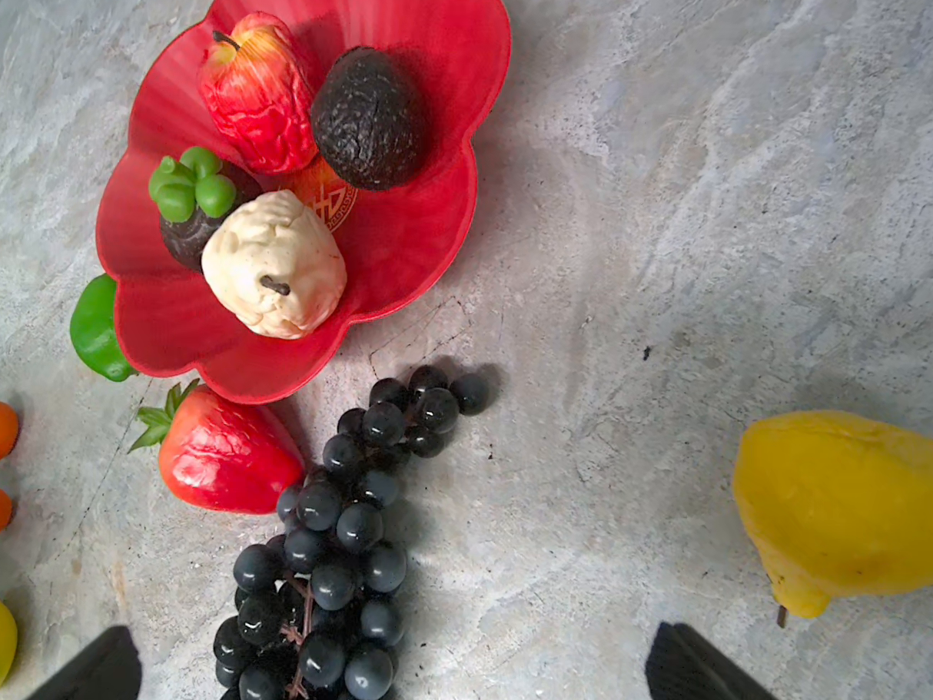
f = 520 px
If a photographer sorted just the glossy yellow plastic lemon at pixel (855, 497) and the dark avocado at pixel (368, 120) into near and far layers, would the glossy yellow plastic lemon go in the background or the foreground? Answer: the foreground
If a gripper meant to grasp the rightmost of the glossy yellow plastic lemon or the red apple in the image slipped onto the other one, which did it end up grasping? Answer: the red apple
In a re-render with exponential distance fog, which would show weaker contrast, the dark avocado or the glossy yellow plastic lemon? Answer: the dark avocado
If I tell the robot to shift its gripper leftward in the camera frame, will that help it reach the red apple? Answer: yes
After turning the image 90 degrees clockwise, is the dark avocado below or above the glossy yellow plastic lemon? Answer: above
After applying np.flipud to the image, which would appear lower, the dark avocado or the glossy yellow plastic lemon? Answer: the dark avocado
